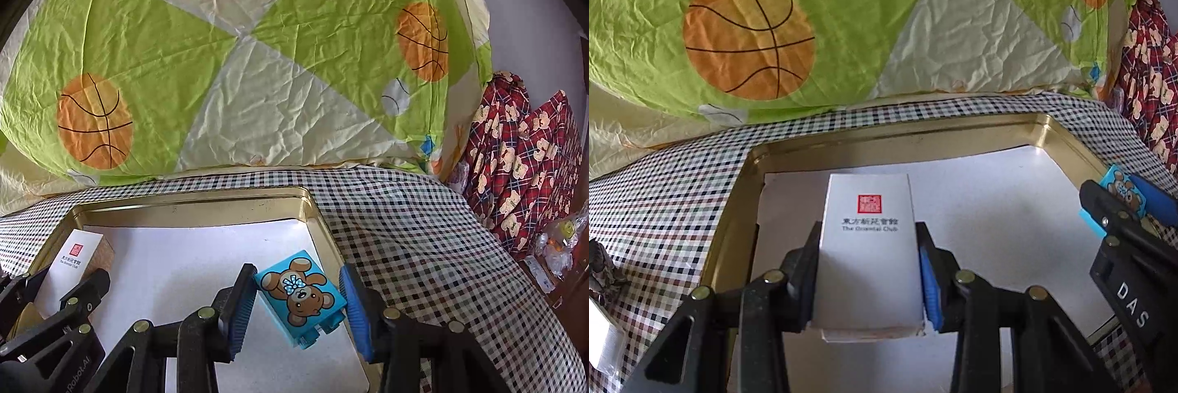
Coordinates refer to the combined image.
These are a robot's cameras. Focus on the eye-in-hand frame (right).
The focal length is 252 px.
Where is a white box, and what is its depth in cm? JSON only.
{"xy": [868, 255], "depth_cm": 9.4}
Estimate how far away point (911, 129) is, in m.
0.21
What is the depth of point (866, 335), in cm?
7.6
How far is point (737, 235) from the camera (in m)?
0.15
